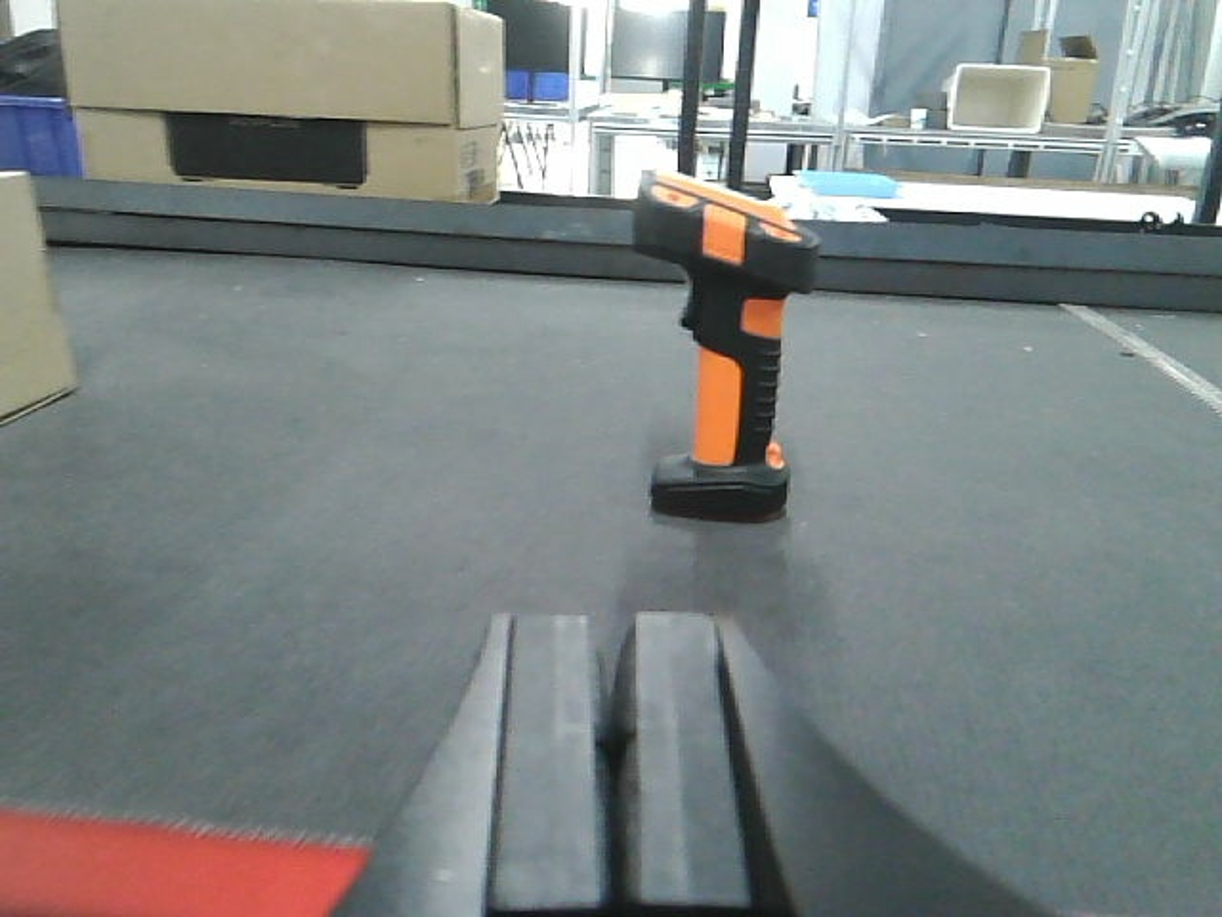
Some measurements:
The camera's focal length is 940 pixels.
(1) How far apart, point to point, are the blue bin at (41, 144) and the package at (354, 157)? In inches, please.
Solution: ~42 in.
(2) Measure the width of the package at (354, 157) from the image. In inches, please.
Solution: ~3 in.
(3) Which one is more distant from the lens: the package at (354, 157) or the blocky black-and-orange plastic scanner gun at (745, 256)?
Solution: The package.
(4) Nearer to camera: the larger cardboard box at (405, 62), or the blue bin at (41, 144)?
Solution: The larger cardboard box.
